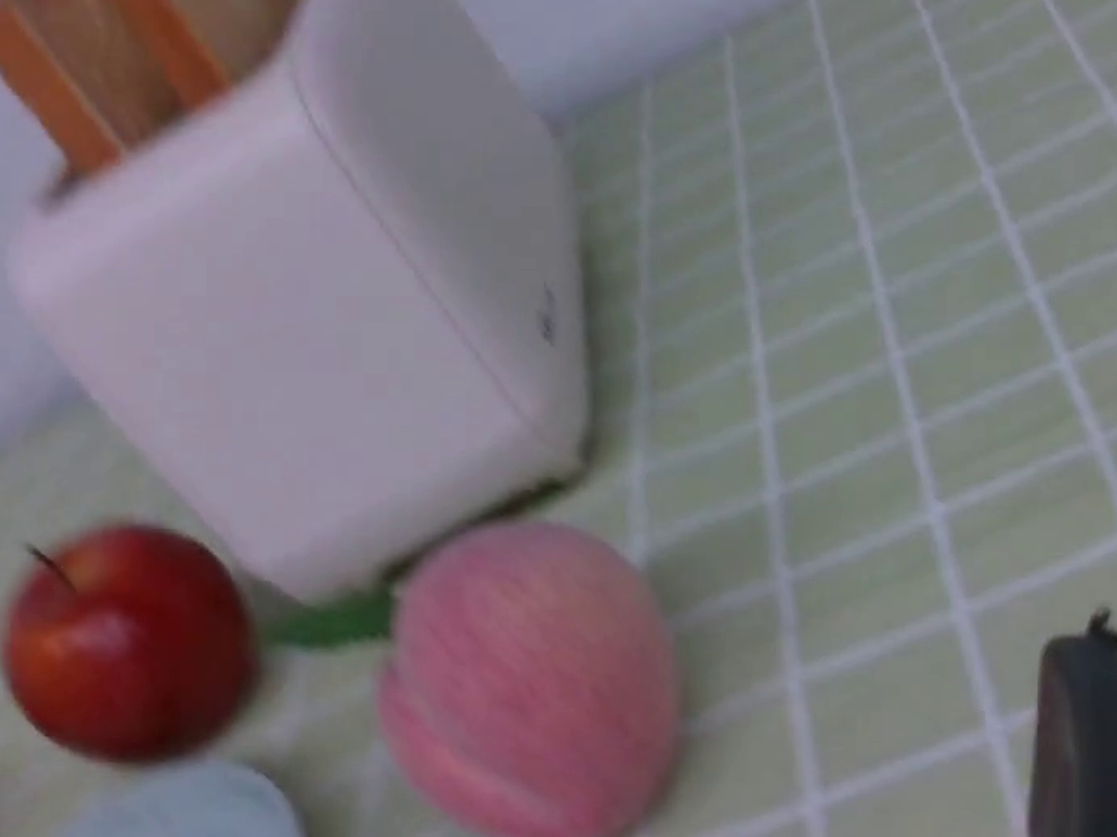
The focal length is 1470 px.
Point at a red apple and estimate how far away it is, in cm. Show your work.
Location: (132, 646)
Opposite edges: (89, 533), (164, 757)
Apparent size = √((164 - 89)² + (757 - 533)²) = 236 px
Physical size ≈ 8.1 cm
Distance = focal length · physical size / apparent size = 1470 · 8.1 / 236 = 50.5 cm
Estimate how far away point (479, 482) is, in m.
0.49
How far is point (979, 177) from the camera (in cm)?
51.7
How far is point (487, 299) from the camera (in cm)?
45.9
